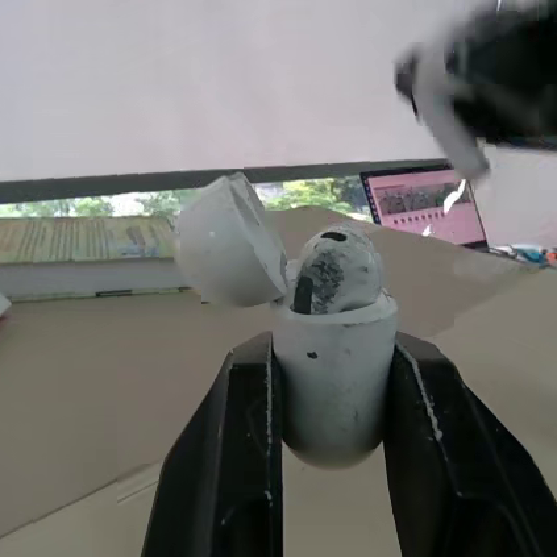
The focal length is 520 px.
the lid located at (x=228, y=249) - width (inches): 0.6
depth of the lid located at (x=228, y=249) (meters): 0.078
